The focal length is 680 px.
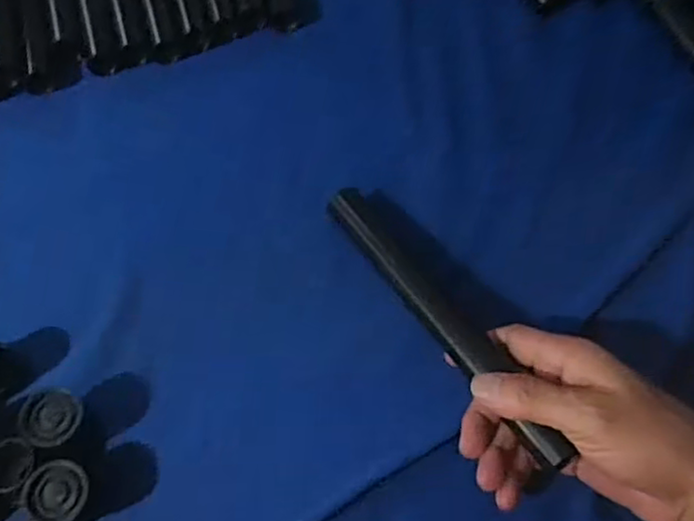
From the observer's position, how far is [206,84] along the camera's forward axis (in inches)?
21.38

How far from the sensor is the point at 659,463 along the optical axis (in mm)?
322

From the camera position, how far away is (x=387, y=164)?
1.620ft

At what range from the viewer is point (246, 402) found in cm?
42.0

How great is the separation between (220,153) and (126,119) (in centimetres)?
8.4

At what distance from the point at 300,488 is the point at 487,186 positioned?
244 mm

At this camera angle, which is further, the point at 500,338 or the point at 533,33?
the point at 533,33

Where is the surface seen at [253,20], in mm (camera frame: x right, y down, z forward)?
(-77, -198, 559)

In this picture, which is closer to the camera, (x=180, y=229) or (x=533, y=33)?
(x=180, y=229)

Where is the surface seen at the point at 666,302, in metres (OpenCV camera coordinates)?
(0.201, 0.027, 0.424)

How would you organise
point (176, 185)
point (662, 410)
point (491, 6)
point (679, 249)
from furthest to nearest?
point (491, 6) > point (176, 185) > point (679, 249) > point (662, 410)

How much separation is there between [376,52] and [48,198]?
27.3cm

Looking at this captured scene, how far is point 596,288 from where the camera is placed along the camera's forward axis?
43.3cm

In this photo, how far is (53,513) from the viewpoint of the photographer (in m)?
0.371

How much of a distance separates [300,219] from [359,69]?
0.145m

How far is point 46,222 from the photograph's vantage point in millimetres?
485

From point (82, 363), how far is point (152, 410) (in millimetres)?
57

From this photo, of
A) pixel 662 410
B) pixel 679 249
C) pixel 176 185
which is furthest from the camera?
pixel 176 185

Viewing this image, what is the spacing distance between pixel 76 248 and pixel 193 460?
0.174 metres

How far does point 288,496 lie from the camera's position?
38.8 centimetres

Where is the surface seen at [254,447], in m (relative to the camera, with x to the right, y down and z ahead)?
(-0.056, 0.112, 0.407)

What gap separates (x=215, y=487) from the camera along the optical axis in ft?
1.310

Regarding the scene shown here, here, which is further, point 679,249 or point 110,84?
point 110,84
